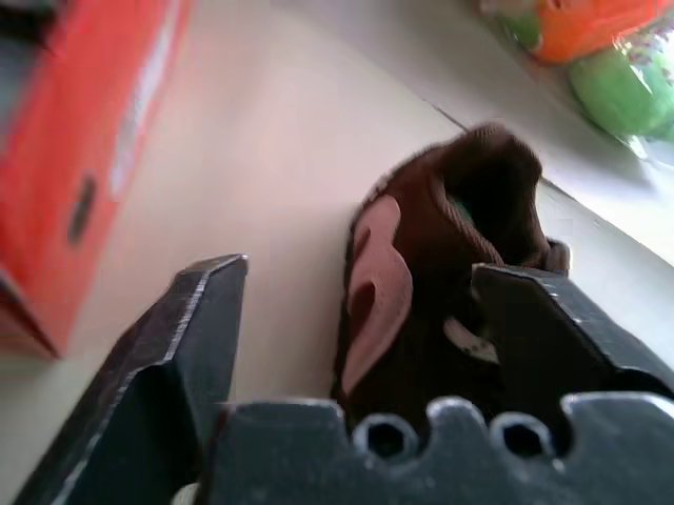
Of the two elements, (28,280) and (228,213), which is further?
(228,213)

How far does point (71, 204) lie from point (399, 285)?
3.17 inches

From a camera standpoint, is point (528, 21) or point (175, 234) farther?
point (528, 21)

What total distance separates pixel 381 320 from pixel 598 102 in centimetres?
23.5

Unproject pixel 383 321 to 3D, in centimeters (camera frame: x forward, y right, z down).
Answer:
(10.8, 1.3, 1.8)

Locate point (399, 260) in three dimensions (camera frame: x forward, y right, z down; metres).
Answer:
(0.112, 0.018, 0.002)

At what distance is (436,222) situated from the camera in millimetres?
110

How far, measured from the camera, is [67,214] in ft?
0.301

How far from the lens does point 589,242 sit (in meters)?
0.238

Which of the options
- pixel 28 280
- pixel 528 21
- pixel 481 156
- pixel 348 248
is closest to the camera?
pixel 28 280

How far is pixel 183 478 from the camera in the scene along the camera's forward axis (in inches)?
2.61

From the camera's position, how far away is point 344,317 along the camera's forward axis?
148 mm

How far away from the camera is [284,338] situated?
137mm

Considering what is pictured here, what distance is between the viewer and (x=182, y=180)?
145 mm

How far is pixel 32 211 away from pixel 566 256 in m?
0.130

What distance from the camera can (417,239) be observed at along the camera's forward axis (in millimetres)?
112

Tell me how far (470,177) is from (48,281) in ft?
0.358

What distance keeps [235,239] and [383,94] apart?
0.119 metres

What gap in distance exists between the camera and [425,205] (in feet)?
0.368

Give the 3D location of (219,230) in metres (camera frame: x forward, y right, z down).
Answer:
(0.143, -0.039, -0.008)

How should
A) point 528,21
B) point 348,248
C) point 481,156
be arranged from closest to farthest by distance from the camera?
point 481,156, point 348,248, point 528,21
